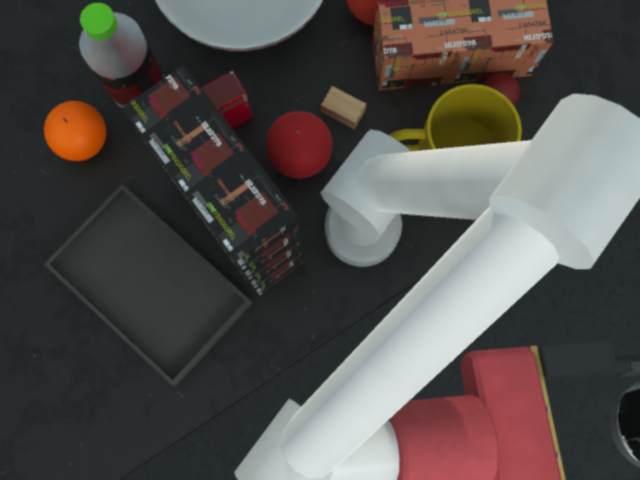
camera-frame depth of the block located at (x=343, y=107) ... 33.0 in
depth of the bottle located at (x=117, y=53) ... 29.0 in
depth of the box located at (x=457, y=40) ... 30.8 in
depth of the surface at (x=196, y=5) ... 34.4 in
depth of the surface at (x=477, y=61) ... 31.9 in
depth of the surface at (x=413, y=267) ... 32.6 in
